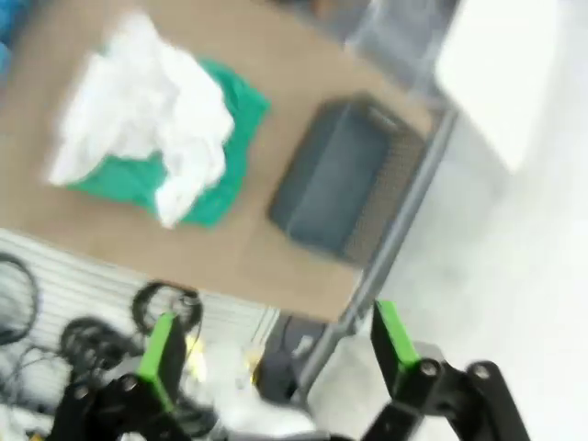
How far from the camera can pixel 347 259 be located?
0.67 m

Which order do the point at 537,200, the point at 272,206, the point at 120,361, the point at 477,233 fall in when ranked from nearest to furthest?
the point at 272,206 < the point at 120,361 < the point at 537,200 < the point at 477,233

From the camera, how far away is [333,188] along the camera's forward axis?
0.72 metres

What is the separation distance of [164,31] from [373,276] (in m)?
1.85

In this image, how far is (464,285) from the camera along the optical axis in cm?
156.3

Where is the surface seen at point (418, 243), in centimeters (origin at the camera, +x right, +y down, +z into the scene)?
(74.9, 7.8, 191.9)

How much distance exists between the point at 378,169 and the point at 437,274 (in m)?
1.21

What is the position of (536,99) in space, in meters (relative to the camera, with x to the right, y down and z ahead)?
(0.974, -0.528, 1.017)

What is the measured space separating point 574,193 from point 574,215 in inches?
4.41

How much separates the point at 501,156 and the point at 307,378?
5.776 ft

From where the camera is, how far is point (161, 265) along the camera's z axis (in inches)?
24.12

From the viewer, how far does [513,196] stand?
4.821ft

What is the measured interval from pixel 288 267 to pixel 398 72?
1505 millimetres

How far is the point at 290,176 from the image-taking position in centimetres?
63.6

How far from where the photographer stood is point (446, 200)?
184.1 cm

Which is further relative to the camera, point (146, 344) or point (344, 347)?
point (344, 347)

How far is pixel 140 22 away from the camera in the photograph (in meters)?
0.44

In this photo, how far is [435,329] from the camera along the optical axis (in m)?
1.61

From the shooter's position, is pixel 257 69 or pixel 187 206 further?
pixel 257 69

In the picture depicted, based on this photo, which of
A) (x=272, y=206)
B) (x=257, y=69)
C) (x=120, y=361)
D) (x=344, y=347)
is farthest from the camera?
(x=344, y=347)

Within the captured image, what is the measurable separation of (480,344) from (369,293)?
0.83 m

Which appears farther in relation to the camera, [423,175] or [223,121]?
[423,175]

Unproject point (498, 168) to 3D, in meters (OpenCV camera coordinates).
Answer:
(1.130, -0.344, 1.590)
